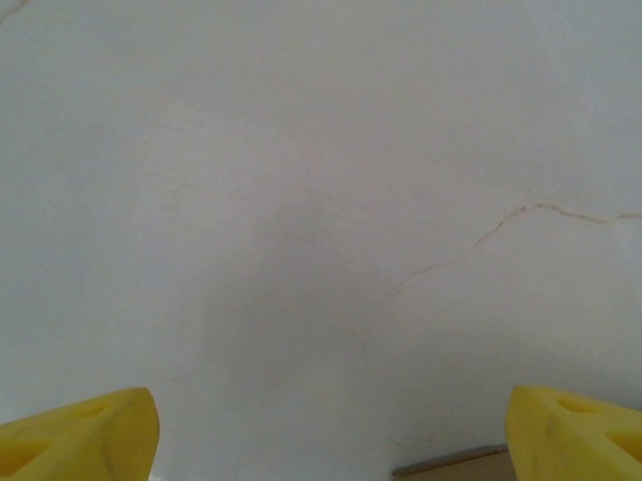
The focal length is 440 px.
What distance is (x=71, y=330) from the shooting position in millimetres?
171

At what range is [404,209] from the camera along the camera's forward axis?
17.9 cm

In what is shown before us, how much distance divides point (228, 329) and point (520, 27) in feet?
0.562

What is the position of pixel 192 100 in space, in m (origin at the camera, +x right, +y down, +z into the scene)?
(-0.050, -0.055, 0.172)

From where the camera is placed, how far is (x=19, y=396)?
0.170 m

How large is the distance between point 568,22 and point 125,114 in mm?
184

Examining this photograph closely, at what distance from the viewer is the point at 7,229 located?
16.8 cm

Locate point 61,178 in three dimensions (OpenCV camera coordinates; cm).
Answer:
(-10.0, -2.4, 16.9)

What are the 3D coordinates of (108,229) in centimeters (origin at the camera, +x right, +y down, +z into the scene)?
(-8.3, -0.4, 17.1)

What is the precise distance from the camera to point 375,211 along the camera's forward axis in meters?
0.178

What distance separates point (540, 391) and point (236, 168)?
131 mm

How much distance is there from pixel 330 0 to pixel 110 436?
0.551ft

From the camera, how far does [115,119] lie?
0.558 feet

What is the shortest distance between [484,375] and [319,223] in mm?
94

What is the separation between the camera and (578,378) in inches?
7.33

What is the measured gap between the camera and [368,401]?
18.0 centimetres

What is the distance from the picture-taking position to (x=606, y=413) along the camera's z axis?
74 mm

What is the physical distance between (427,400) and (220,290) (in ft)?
0.315
